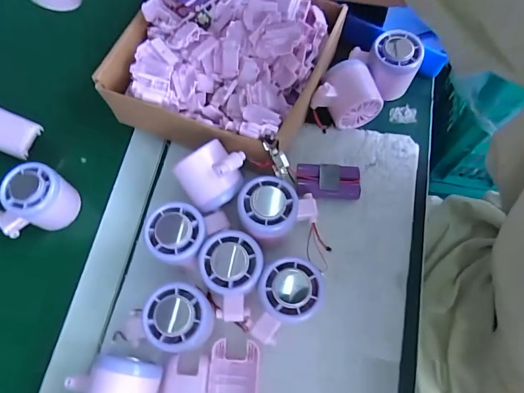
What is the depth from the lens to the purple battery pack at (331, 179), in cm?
38.7
